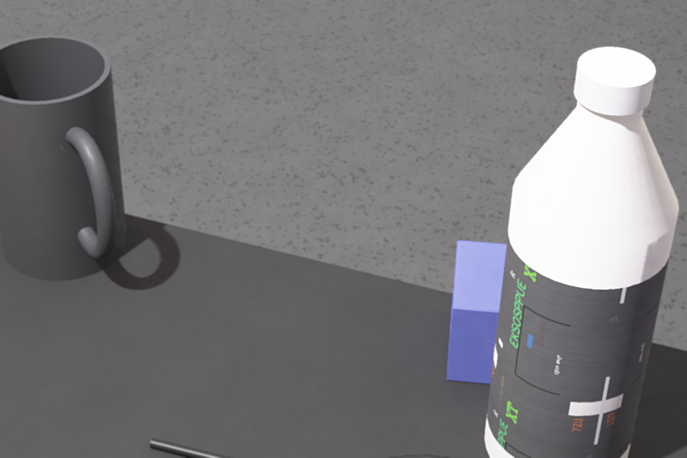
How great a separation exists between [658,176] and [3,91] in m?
0.366

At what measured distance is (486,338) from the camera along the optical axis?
694 millimetres

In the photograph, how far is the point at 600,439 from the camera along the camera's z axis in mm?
635

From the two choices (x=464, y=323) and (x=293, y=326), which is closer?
(x=464, y=323)

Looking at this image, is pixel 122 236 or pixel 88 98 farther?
pixel 122 236

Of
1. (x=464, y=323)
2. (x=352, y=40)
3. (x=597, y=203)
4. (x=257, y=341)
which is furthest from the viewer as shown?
(x=352, y=40)

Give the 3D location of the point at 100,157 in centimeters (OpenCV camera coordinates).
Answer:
(-12.2, -3.6, 70.4)

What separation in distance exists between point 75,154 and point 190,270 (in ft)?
0.323

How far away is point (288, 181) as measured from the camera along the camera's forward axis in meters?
2.083

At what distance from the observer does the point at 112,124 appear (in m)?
0.743

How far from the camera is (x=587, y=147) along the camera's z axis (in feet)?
1.839

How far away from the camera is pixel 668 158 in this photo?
7.056ft

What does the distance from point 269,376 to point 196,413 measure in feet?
0.145

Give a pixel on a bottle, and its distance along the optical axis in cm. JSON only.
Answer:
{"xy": [583, 274], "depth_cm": 57.4}

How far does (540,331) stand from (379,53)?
71.41 inches

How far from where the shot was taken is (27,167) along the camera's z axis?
2.380 ft

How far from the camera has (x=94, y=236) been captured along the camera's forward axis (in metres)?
0.752

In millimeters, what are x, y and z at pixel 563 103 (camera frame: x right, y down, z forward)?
(355, -203, 2269)
